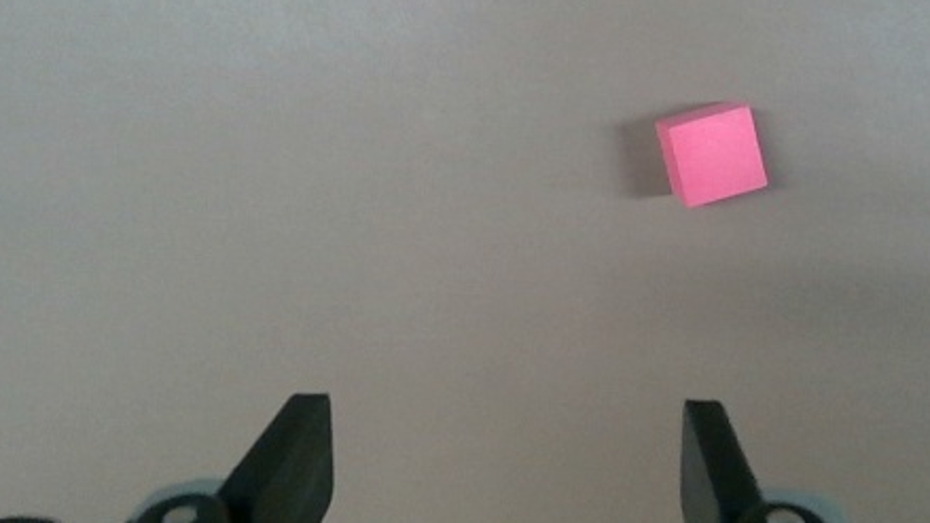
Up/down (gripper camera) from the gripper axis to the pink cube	up
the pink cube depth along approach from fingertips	42 centimetres
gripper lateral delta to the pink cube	right 12 centimetres
